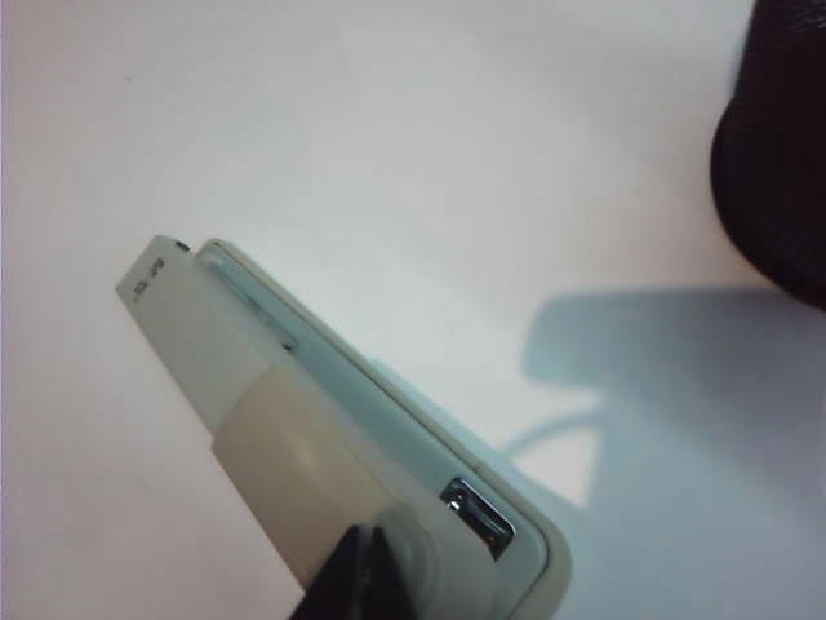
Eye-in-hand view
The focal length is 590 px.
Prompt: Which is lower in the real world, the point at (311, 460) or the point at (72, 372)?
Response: The point at (72, 372)

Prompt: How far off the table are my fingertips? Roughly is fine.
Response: Around 7 cm

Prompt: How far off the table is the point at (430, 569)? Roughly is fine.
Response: Around 6 cm

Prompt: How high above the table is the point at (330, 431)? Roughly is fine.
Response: Around 5 cm

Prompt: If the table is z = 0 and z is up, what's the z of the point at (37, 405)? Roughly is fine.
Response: Around 0 cm

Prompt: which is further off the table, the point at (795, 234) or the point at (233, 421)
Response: The point at (233, 421)

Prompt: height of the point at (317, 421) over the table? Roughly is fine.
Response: Around 5 cm

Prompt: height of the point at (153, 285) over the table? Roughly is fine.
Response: Around 3 cm

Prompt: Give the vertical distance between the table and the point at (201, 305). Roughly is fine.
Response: Around 4 cm

